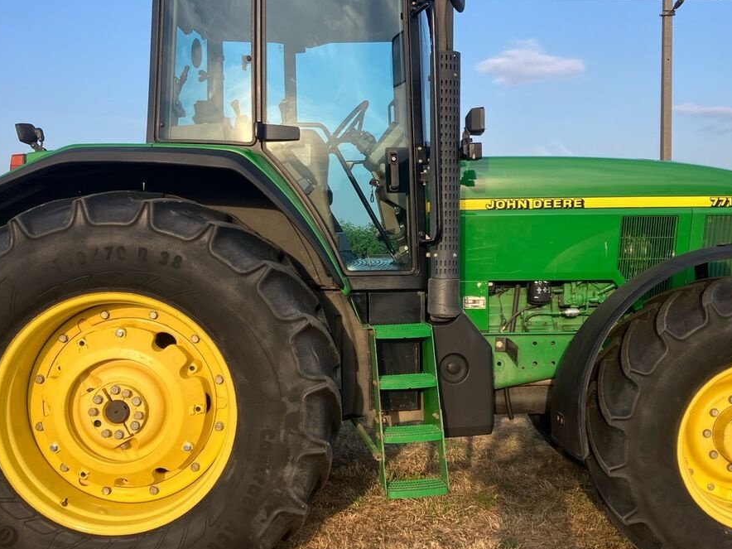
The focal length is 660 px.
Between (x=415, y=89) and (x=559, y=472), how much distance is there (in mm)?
2193

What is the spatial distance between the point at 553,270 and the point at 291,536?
1.70 m

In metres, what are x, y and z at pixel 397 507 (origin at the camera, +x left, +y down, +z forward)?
(-0.15, 1.11, 3.14)

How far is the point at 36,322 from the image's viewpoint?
2.40 m

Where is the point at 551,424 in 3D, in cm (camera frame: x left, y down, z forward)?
(-81, 65, 283)

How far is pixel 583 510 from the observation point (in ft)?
10.1

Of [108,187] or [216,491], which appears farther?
[108,187]

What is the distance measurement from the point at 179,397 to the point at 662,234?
238 centimetres

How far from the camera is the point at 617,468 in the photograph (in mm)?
2393

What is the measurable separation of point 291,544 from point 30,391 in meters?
1.20

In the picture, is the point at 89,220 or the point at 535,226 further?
the point at 535,226

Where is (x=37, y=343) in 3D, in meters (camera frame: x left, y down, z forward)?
(1.19, 0.25, 2.48)

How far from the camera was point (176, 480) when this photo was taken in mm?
2510

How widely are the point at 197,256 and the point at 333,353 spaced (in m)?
0.59

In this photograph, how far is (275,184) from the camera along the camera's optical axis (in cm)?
259

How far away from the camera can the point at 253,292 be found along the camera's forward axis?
234 centimetres

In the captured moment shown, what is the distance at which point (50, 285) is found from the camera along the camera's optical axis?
236 centimetres

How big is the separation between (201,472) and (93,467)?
403mm

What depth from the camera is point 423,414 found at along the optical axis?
281 cm

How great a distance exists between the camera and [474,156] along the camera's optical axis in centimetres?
283
